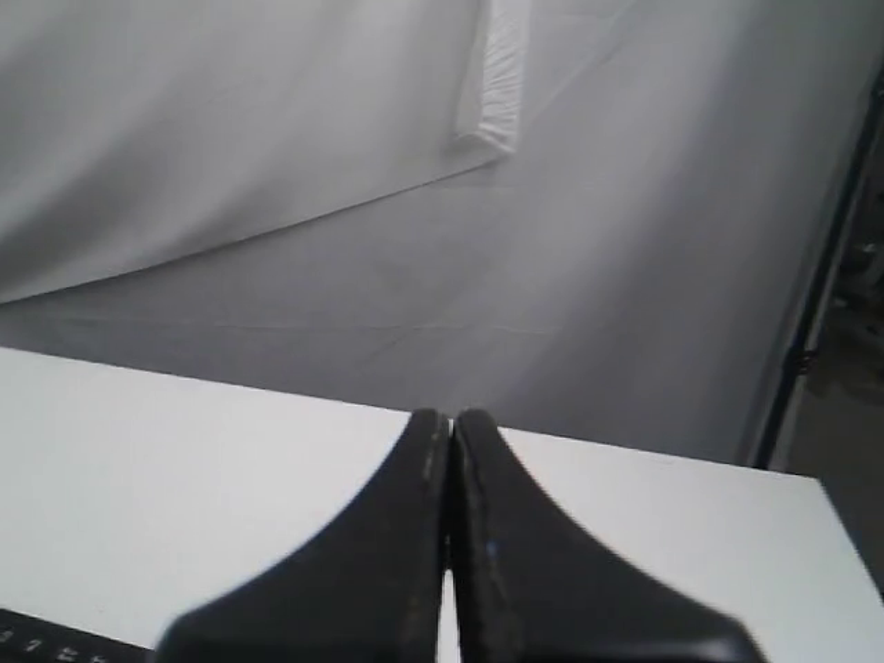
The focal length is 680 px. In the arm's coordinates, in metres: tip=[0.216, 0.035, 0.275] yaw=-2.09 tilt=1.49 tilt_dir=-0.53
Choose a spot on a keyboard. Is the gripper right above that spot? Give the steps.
Keyboard: pixel (49, 640)
Going straight down, the gripper lands: below the picture
Error right in the picture ≈ -0.210 m
Error up in the picture ≈ 0.197 m
Picture right, in the arm's axes = (cos(yaw), sin(yaw)) = (cos(-2.09), sin(-2.09)) = (-0.496, -0.868)
Picture up, in the arm's axes = (-sin(yaw), cos(yaw)) = (0.868, -0.496)
Move = error right * picture right + error up * picture up = -0.210 * (-0.496, -0.868) + 0.197 * (0.868, -0.496) = (0.275, 0.085) m
Target = tip + move = (0.216, 0.035) + (0.275, 0.085) = (0.491, 0.120) m
Distance to move = sqrt(0.275^2 + 0.085^2) = 0.288 m
Lined up (within 0.02 m)? 0.288 >= 0.02, so no
